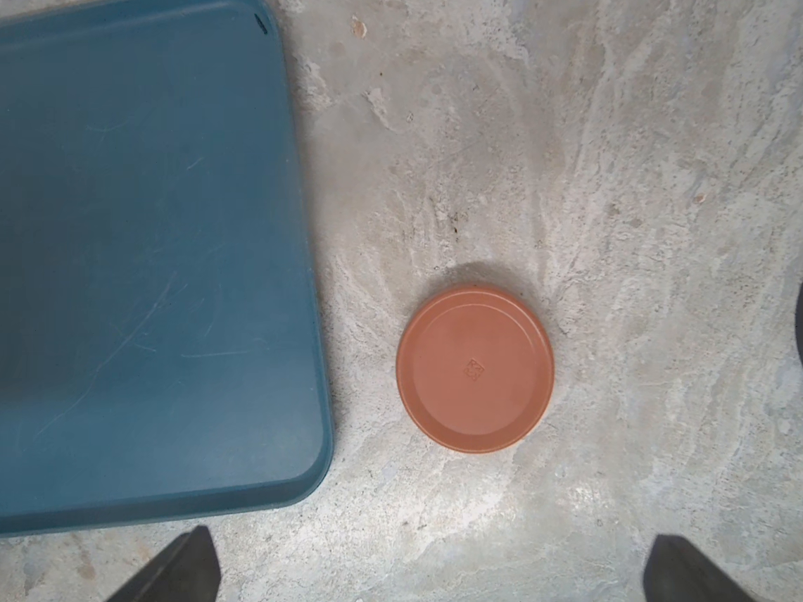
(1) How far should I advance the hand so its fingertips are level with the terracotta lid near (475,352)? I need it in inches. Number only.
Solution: 5.6
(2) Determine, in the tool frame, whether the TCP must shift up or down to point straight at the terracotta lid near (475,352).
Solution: down
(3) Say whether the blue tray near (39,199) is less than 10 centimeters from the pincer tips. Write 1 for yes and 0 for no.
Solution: 0
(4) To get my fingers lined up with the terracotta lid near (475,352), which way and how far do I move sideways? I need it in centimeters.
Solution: right 2.2
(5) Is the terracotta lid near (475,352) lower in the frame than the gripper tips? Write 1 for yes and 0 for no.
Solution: 0
